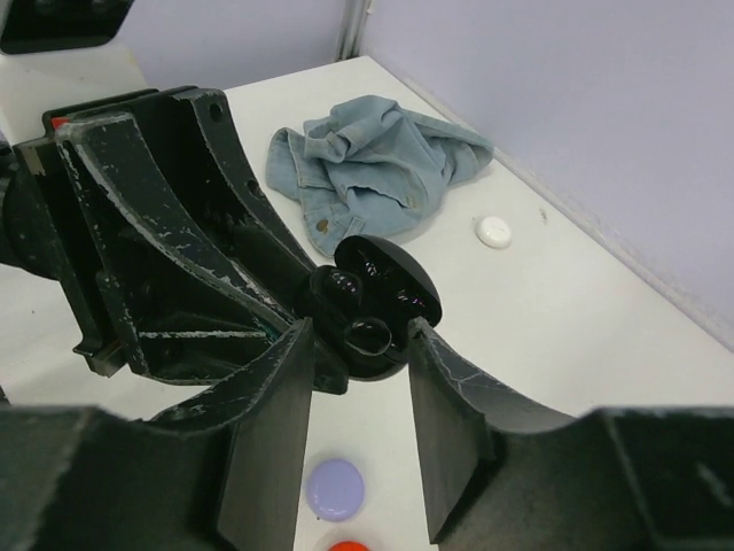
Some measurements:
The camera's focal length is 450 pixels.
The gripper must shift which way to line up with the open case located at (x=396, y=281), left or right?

Right.

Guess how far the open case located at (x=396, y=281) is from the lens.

6.5 inches.

